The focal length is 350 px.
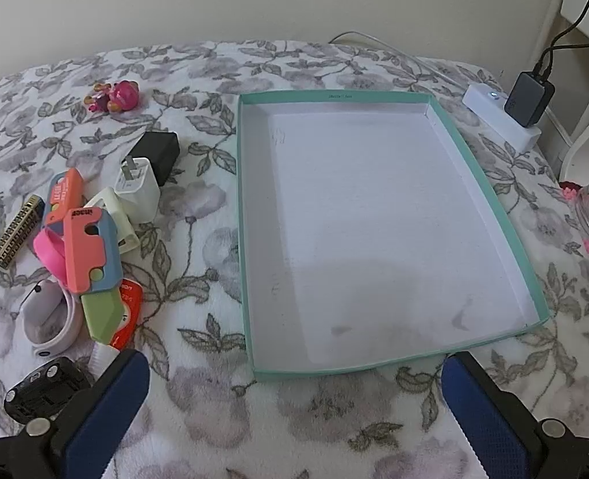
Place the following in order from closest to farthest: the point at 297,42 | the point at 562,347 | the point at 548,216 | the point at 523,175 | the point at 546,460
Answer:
1. the point at 546,460
2. the point at 562,347
3. the point at 548,216
4. the point at 523,175
5. the point at 297,42

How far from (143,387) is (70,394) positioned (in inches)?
6.11

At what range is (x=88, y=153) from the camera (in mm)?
358

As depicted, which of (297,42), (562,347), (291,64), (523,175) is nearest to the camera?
(562,347)

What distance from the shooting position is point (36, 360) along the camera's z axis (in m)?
0.219

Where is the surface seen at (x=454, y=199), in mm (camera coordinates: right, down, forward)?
(159, -41, 327)

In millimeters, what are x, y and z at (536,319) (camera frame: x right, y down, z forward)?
(202, 65, 238)

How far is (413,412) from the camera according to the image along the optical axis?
0.215m

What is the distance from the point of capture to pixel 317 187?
32.7cm

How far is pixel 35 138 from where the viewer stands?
38.0 centimetres

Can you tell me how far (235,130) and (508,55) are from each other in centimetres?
54.4

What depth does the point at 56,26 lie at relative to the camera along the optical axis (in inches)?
19.05

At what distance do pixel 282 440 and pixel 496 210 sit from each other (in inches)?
10.61

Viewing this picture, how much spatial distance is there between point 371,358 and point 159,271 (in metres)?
0.179

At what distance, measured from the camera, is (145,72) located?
1.515 feet

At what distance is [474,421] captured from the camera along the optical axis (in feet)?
0.259

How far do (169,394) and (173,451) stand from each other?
0.041m

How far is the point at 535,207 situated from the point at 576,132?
213mm

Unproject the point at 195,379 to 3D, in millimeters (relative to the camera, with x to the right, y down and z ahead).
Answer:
(-69, 97, 225)

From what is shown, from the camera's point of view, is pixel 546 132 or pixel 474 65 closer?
pixel 546 132

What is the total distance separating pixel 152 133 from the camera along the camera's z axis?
0.336m

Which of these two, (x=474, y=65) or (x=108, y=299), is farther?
(x=474, y=65)

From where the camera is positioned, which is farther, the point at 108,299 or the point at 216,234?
the point at 216,234
